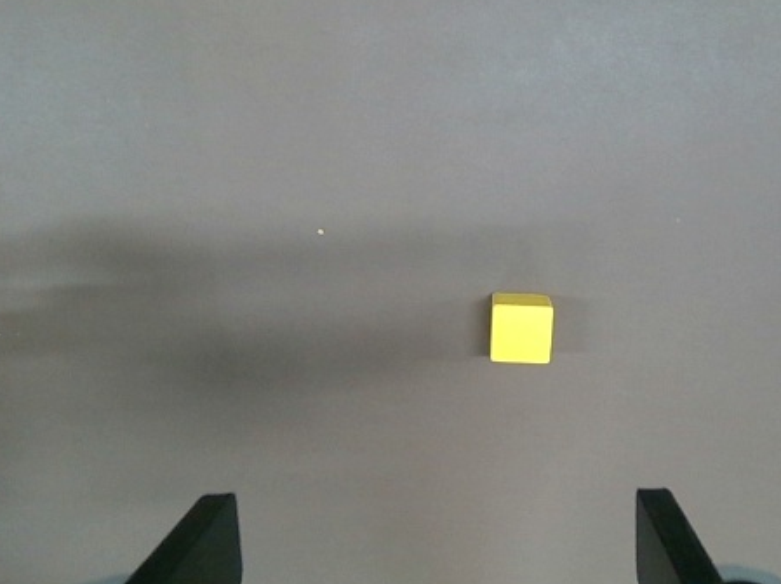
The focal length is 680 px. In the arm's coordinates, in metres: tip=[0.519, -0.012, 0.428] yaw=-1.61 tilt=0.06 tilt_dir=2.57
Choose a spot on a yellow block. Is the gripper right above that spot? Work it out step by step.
Yellow block: pixel (522, 327)
Where the gripper would land: (479, 245)
Gap right in the picture ≈ 0.034 m
Gap up in the picture ≈ -0.061 m
Picture right, in the arm's axes = (cos(yaw), sin(yaw)) = (cos(-1.61), sin(-1.61)) = (-0.039, -0.999)
Picture up, in the arm's axes = (-sin(yaw), cos(yaw)) = (0.999, -0.039)
Move = gap right × picture right + gap up × picture up = 0.034 × (-0.039, -0.999) + (-0.061) × (0.999, -0.039) = (-0.062, -0.032) m
New position = tip + move = (0.519, -0.012) + (-0.062, -0.032) = (0.457, -0.044) m
Distance to move = √((-0.062)² + (-0.032)²) = 0.070 m
Lined up (within 0.02 m)? 0.070 ≥ 0.02, so no
